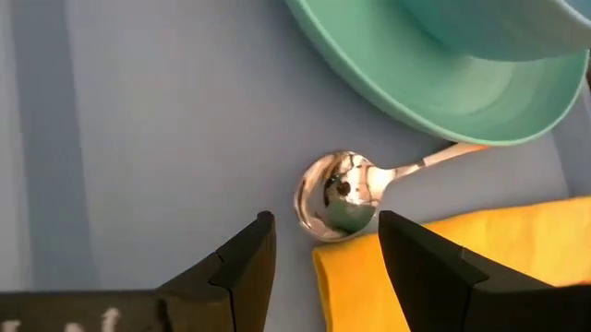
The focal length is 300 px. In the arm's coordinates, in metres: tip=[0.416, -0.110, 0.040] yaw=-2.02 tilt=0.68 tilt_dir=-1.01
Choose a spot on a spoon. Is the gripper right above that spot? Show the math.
Spoon: pixel (341, 193)
Where the gripper would land: (286, 224)
Error right in the picture ≈ 0.023 m
Error up in the picture ≈ 0.015 m
Picture right, in the arm's axes = (cos(yaw), sin(yaw)) = (cos(-2.02), sin(-2.02)) = (-0.434, -0.901)
Picture up, in the arm's axes = (-sin(yaw), cos(yaw)) = (0.901, -0.434)
Move = error right × picture right + error up × picture up = 0.023 × (-0.434, -0.901) + 0.015 × (0.901, -0.434) = (0.004, -0.027) m
New position = tip + move = (0.416, -0.110) + (0.004, -0.027) = (0.420, -0.137) m
Distance to move = √(0.004² + (-0.027)²) = 0.027 m
Lined up (within 0.02 m)? 0.027 ≥ 0.02, so no
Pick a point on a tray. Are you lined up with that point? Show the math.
Tray: pixel (139, 138)
Where the gripper would land: (286, 224)
Error right in the picture ≈ -0.068 m
Error up in the picture ≈ 0.035 m
Picture right, in the arm's axes = (cos(yaw), sin(yaw)) = (cos(-2.02), sin(-2.02)) = (-0.434, -0.901)
Picture up, in the arm's axes = (-sin(yaw), cos(yaw)) = (0.901, -0.434)
Move = error right × picture right + error up × picture up = -0.068 × (-0.434, -0.901) + 0.035 × (0.901, -0.434) = (0.061, 0.046) m
New position = tip + move = (0.416, -0.110) + (0.061, 0.046) = (0.477, -0.064) m
Distance to move = √(0.061² + 0.046²) = 0.076 m
Lined up (within 0.02 m)? 0.076 ≥ 0.02, so no
